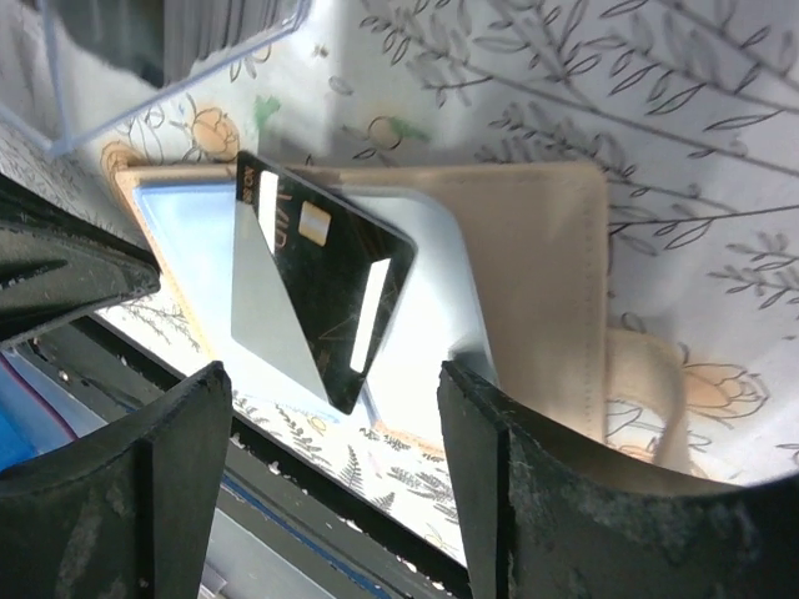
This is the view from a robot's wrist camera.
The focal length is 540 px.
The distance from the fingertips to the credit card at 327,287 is one inch.
